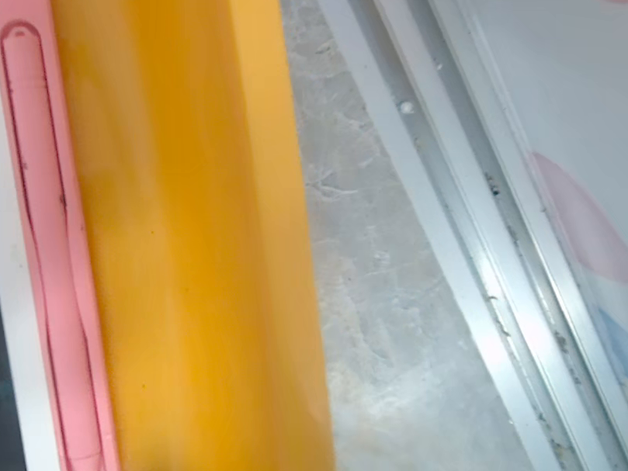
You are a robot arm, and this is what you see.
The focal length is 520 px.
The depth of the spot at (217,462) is 0.149 meters.
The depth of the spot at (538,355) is 0.212 meters.
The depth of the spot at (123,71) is 0.137 meters.
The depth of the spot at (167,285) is 0.144 meters.
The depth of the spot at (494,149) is 0.209 meters.
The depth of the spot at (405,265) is 0.188 meters.
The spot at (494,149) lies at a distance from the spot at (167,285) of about 0.131 meters.
